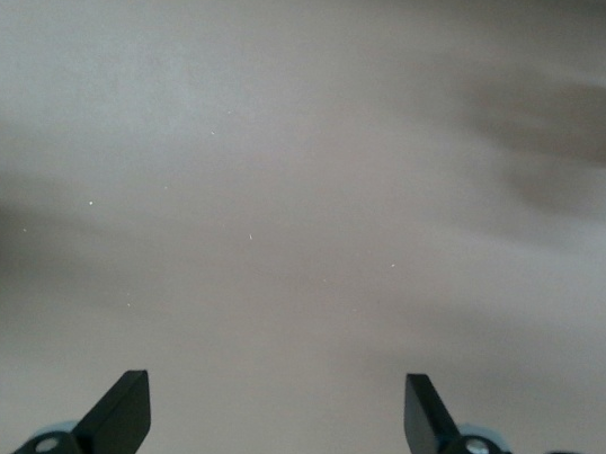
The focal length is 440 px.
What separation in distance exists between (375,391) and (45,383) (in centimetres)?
46.5

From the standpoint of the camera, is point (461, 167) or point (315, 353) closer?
point (461, 167)

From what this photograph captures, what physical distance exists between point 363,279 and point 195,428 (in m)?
0.317

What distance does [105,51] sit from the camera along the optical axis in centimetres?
56.5

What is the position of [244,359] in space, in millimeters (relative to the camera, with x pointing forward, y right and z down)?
(598, -79, 182)

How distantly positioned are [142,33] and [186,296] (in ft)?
1.145

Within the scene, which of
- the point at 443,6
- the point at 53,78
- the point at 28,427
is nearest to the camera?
the point at 443,6

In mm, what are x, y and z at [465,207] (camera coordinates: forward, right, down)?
(556, 209, -25)

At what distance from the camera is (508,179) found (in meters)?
0.548

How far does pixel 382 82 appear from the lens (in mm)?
546

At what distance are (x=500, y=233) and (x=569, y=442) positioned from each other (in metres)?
0.303

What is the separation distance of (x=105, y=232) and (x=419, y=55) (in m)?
0.471

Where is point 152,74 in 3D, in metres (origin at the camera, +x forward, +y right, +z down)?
(0.564, -0.194, -0.197)

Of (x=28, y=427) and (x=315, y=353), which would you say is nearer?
(x=315, y=353)

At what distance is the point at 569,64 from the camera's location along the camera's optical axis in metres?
0.528

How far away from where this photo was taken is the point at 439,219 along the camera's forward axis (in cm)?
55.9

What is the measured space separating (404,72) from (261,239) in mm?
280

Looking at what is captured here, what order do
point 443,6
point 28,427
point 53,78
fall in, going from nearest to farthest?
point 443,6
point 53,78
point 28,427

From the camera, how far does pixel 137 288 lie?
597 millimetres

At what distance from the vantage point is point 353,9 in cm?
53.9

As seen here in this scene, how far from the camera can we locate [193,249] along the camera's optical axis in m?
0.586

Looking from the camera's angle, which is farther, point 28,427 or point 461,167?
point 28,427

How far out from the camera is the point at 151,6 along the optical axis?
1.821 ft
